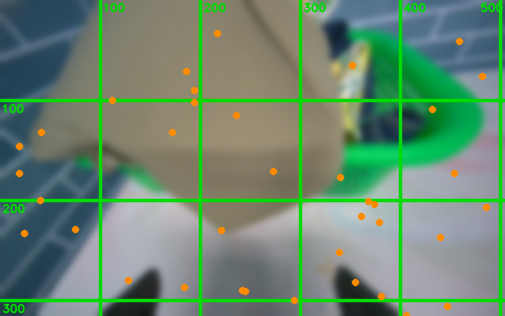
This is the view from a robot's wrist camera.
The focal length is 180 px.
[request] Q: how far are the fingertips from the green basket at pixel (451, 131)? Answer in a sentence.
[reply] That's about 154 millimetres.
